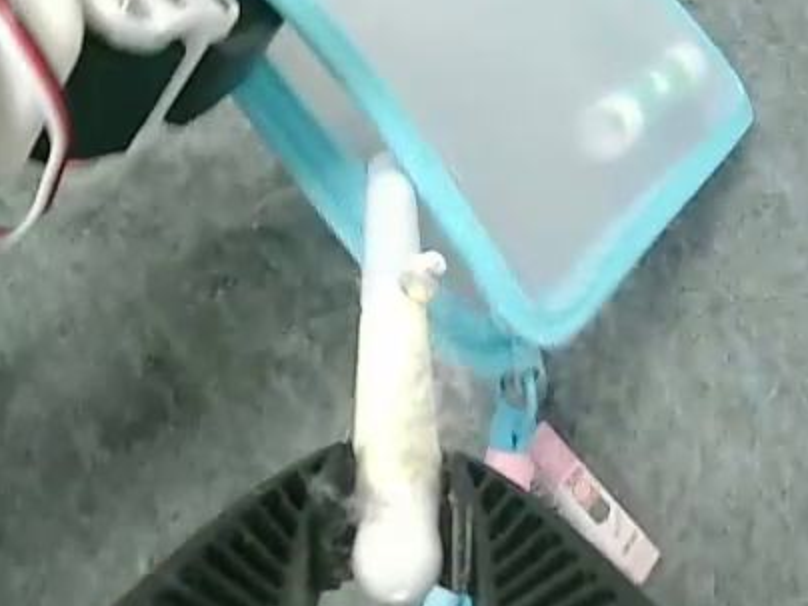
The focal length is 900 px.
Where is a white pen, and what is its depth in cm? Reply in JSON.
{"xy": [395, 437], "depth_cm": 13.8}
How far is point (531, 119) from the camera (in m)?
0.273
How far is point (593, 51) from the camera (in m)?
0.313
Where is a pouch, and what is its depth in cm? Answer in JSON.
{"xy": [503, 77], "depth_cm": 27.3}
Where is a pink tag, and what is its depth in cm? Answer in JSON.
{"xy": [581, 497], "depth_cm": 30.0}
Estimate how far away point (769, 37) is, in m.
0.396
